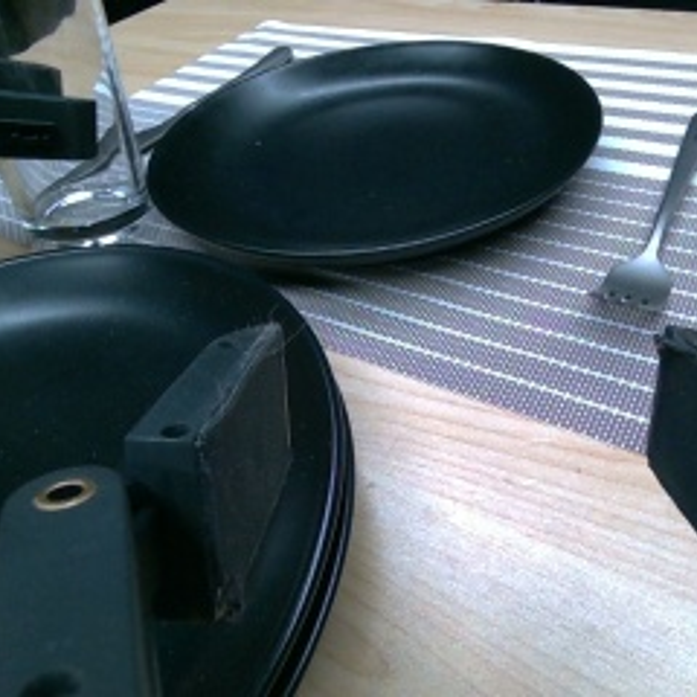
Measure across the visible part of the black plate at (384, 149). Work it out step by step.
Actual span ~ 20.0 cm
Opposite edges: (153, 191), (600, 117)
Span in the image = sqrt((600 - 153)**2 + (191 - 117)**2) = 453 px
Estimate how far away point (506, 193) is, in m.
0.27
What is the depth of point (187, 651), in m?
0.15
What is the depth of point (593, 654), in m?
0.15
